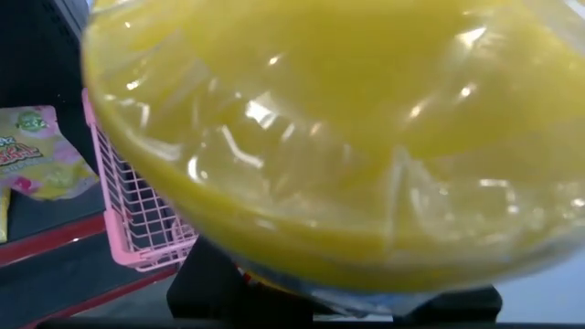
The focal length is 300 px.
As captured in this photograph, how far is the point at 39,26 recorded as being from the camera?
0.57 metres

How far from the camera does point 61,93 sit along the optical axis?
665 mm

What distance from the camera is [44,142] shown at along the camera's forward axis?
0.49m

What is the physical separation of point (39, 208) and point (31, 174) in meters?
0.10

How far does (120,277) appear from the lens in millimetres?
907

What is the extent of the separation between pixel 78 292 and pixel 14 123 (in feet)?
2.04

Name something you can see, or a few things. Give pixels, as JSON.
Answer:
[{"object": "can", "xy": [347, 128]}]

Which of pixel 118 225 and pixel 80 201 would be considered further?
pixel 80 201

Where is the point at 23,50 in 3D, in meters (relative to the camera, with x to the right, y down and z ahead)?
(-0.525, -0.226, 0.590)

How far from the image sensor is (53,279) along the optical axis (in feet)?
2.89

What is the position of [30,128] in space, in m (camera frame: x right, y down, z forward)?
(-0.416, -0.060, 0.479)

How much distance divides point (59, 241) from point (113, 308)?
1.452ft

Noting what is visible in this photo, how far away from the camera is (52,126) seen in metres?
0.48

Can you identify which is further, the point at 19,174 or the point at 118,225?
the point at 19,174

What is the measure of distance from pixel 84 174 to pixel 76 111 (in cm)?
18.6

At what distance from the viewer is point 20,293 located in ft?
2.81

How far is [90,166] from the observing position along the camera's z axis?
59.0 centimetres
